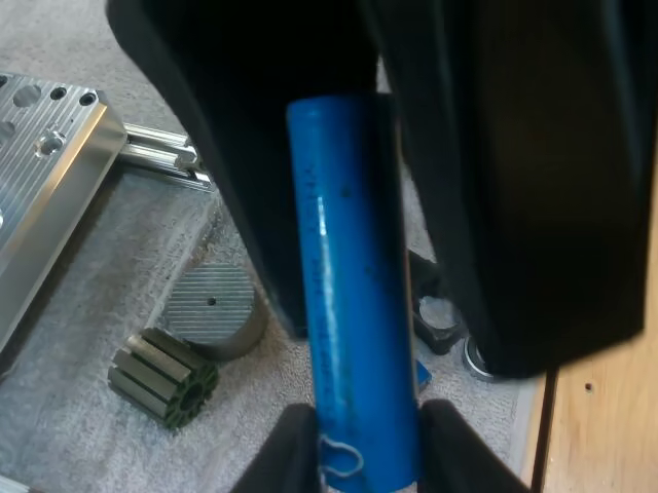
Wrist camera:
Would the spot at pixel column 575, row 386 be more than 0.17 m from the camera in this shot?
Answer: yes
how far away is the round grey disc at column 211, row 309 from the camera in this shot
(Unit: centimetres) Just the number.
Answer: 33.2
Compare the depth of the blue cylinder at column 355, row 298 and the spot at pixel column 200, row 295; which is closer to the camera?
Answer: blue cylinder at column 355, row 298
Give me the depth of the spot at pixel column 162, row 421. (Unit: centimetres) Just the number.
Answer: 30.8
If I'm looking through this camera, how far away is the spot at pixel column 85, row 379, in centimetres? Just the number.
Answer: 35.1
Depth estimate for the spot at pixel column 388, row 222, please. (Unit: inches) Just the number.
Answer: 3.0
